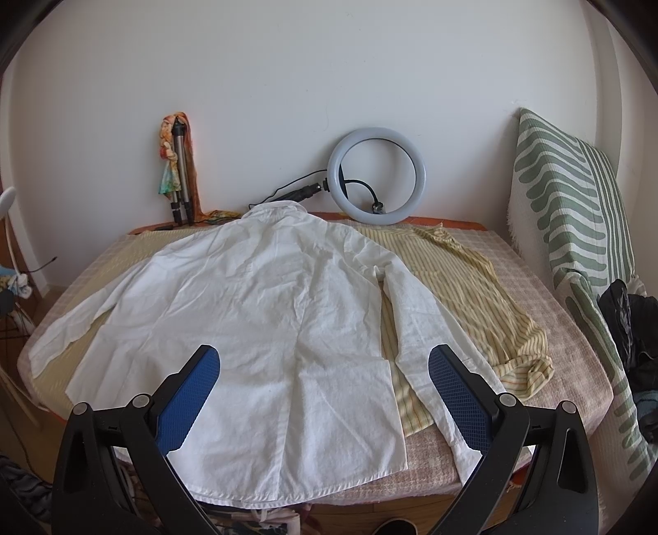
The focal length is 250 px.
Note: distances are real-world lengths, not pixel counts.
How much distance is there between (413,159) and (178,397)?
2.106ft

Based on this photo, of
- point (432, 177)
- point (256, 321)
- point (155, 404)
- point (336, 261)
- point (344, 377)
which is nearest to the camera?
point (155, 404)

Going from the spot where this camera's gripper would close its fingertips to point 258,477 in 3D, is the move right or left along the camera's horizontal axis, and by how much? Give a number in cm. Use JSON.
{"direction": "left", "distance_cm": 6.3}

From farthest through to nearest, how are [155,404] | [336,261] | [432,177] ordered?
[432,177], [336,261], [155,404]

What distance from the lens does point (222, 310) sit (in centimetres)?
35.2

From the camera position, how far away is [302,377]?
0.859ft

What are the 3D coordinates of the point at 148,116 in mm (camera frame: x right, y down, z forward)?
(-518, -458, 500)

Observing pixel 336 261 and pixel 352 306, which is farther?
pixel 336 261

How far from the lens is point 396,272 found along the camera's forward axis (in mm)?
387

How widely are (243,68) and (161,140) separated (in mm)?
282

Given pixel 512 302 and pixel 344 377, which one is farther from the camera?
pixel 512 302

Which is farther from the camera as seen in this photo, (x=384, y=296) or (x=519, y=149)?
(x=519, y=149)

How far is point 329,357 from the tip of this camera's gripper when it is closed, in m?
0.166

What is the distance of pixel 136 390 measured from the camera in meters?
0.220

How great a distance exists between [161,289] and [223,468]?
326mm

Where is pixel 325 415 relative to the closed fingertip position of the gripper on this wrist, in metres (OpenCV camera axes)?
(0.000, 0.106, 0.096)

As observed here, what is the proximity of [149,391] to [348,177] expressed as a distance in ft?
2.042

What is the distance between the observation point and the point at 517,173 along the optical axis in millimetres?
523

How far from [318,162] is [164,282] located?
0.467 meters

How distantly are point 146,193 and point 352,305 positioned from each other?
74.2 centimetres

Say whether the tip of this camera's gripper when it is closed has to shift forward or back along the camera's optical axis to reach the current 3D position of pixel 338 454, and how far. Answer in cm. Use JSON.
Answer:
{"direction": "forward", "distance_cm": 6.2}

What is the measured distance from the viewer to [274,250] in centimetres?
48.2

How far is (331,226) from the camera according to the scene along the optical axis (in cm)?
56.5

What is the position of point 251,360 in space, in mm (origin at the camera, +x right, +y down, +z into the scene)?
(-89, 106, 285)

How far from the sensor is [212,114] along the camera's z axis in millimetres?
528

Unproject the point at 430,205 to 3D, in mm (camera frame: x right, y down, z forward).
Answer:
(306, -192, 673)

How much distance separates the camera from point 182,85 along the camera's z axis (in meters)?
0.466
